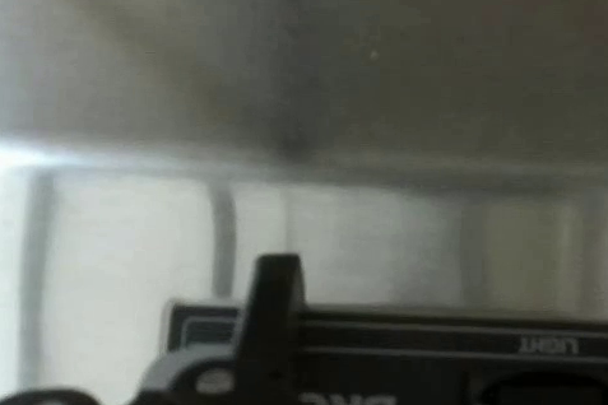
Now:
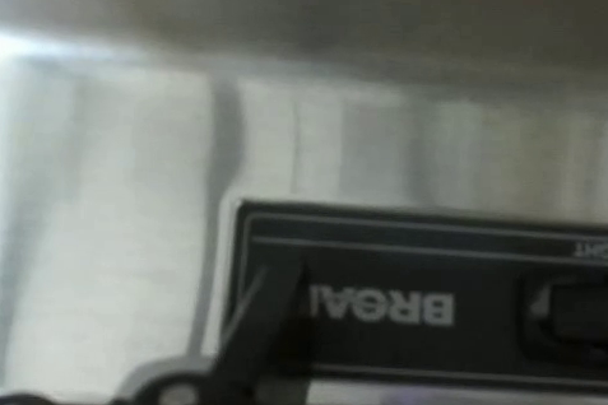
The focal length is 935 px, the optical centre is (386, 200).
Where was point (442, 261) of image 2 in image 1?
[384, 362]
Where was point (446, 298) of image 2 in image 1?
[388, 401]
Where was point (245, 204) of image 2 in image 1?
[178, 307]
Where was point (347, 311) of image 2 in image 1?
out of view
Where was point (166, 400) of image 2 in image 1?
on the gripper
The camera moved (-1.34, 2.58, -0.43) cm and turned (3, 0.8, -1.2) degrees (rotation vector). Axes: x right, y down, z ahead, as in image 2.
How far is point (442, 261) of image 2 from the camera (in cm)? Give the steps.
In image 1: (384, 362)
Lens distortion: small
Corrected for the turn = (384, 362) rotated by (-3, -0.8, 1.2) degrees = (367, 413)
Disparity in y = 413 - 261 = 152 px
Pixels from centre = 413 - 200 = 213 px
Depth = (focal length * move down - pixels from centre * move ahead) / disparity = (935 * 2.58 - 213 * (-0.43)) / 152 = (2412.3 - (-91.59)) / 152 = 2503.89 / 152 = 16.5 cm
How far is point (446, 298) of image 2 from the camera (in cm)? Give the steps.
In image 1: (388, 401)
Lens distortion: small
Corrected for the turn = (388, 401) rotated by (-3, -0.8, 1.2) degrees = (370, 453)
Disparity in y = 453 - 298 = 155 px
Pixels from centre = 453 - 200 = 253 px
Depth = (focal length * move down - pixels from centre * move ahead) / disparity = (935 * 2.58 - 253 * (-0.43)) / 155 = (2412.3 - (-108.79)) / 155 = 2521.09 / 155 = 16.3 cm
